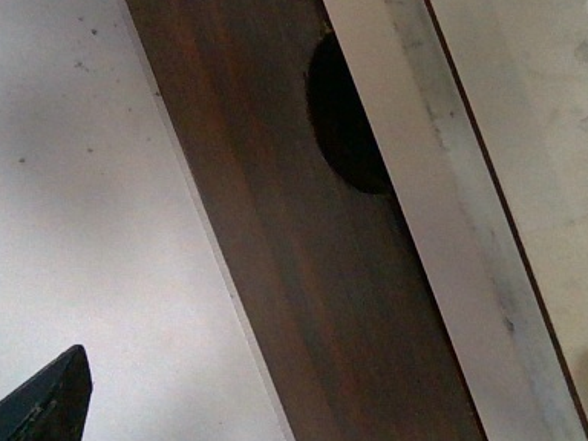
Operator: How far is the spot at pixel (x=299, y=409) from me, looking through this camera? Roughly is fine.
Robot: 9 inches
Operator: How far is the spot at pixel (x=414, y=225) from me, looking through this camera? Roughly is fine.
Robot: 4 inches
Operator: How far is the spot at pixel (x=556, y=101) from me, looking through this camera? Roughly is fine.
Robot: 4 inches
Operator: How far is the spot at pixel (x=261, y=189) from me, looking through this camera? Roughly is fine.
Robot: 7 inches
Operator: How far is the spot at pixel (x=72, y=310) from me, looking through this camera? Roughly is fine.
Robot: 8 inches
